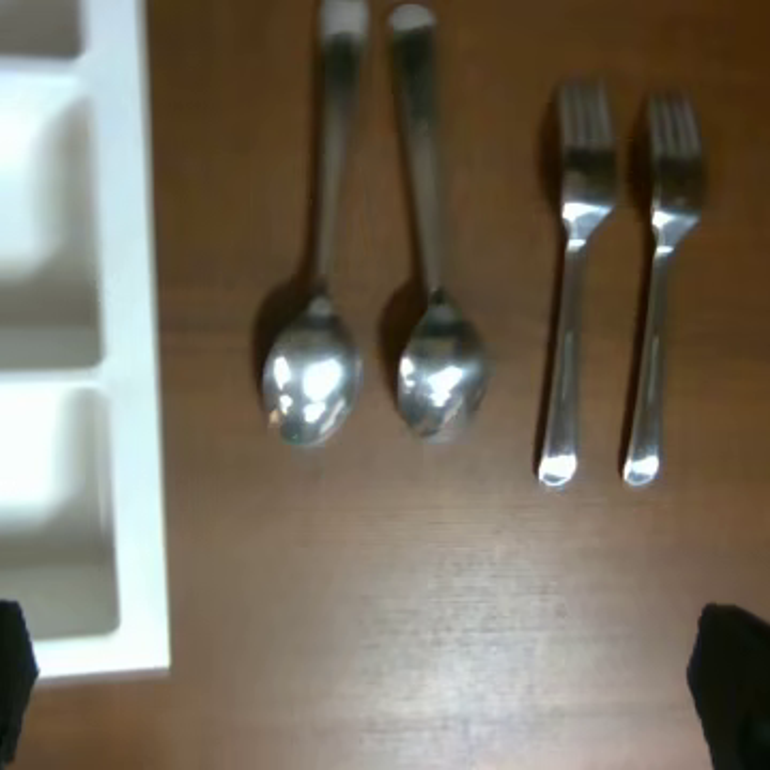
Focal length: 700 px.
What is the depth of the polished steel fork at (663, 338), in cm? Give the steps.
Physical span: about 18.7 cm
Edges: (654, 479), (679, 95)
Span in pixels = sqrt((679 - 654)^2 + (479 - 95)^2) = 385 px
Distance from the camera = focal length * physical span / span in pixels = 700 * 18.7 / 385 = 34.0 cm
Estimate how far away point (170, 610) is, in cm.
31.8
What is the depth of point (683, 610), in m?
0.377
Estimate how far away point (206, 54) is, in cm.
28.1
